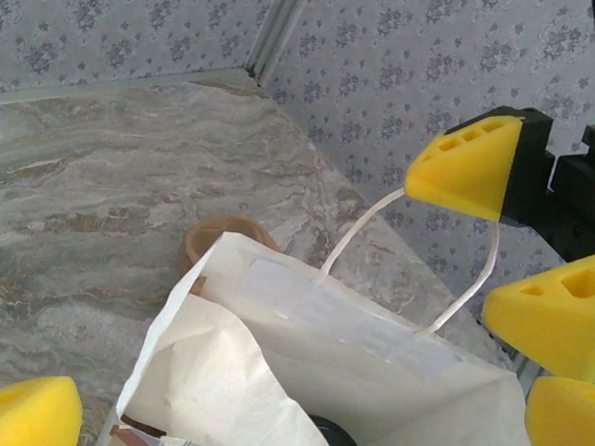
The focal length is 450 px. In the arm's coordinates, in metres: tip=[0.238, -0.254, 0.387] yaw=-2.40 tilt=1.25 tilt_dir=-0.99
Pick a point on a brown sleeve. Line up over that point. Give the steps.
Brown sleeve: at (197, 240)
Spot straight below the gripper: below the picture
Offset right in the picture ≈ 0.013 m
Offset up in the picture ≈ 0.291 m
Picture right, in the arm's axes = (cos(yaw), sin(yaw)) = (cos(-2.40), sin(-2.40)) = (-0.737, -0.675)
Picture up, in the arm's axes = (-sin(yaw), cos(yaw)) = (0.675, -0.737)
Move = offset right × picture right + offset up × picture up = 0.013 × (-0.737, -0.675) + 0.291 × (0.675, -0.737) = (0.187, -0.223) m
Goal = tip + move = (0.238, -0.254) + (0.187, -0.223) = (0.425, -0.477) m
Distance to move = √(0.187² + (-0.223)²) = 0.291 m
Lined up to begin with (within 0.02 m)? 0.291 ≥ 0.02, so no
